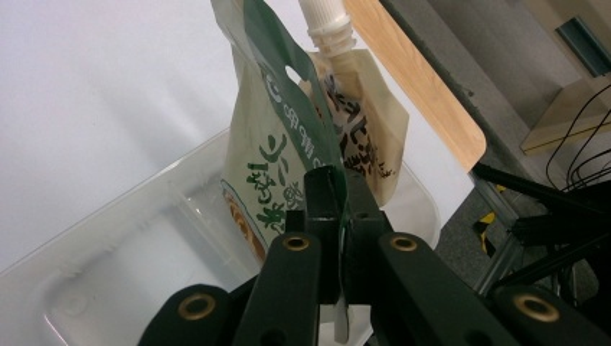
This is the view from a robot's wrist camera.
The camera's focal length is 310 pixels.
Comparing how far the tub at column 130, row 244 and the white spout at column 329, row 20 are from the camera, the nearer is the white spout.
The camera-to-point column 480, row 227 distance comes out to 1167 mm.
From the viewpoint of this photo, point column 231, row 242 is 241 mm away.
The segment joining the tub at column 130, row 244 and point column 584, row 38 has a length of 1392 mm.
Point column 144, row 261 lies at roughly 217 mm from the camera.
